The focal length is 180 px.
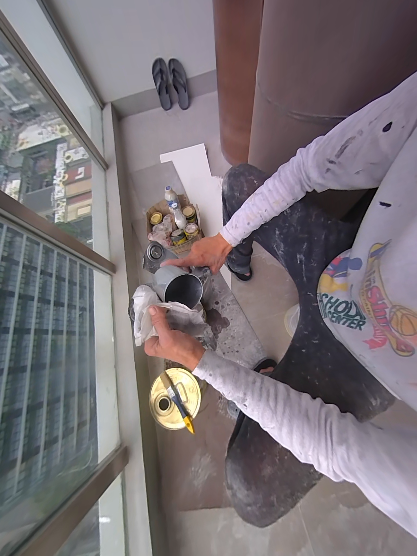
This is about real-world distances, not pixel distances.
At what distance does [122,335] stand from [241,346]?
504 mm

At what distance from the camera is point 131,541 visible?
0.509 metres

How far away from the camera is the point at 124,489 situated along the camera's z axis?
543 millimetres

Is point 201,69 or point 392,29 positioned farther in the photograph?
point 201,69

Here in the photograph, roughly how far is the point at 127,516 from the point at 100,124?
1.926 m

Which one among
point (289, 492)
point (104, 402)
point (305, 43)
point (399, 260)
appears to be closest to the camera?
point (399, 260)

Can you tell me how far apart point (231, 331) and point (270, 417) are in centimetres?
52.3

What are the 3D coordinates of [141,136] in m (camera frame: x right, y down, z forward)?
(-0.497, -1.046, 1.299)

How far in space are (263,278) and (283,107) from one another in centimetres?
60.4

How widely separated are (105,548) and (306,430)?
2.463 feet

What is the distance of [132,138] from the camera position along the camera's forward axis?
128.3cm

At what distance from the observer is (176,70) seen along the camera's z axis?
1.171 meters

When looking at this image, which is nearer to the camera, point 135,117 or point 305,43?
point 305,43

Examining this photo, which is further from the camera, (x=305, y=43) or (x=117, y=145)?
(x=117, y=145)

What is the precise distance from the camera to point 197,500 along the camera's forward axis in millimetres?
585

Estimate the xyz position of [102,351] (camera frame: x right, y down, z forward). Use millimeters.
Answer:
(-407, 284, 677)

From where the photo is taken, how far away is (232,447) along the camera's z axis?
0.312 meters

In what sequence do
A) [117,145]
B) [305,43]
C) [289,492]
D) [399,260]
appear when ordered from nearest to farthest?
[399,260] → [289,492] → [305,43] → [117,145]

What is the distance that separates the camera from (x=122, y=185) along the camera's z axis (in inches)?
41.69

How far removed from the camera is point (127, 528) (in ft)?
1.684

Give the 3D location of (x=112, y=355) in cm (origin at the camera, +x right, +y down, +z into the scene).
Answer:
(-37.3, 30.1, 68.7)

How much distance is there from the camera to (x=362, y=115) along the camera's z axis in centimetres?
25.0

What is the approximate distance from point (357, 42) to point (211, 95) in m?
1.494
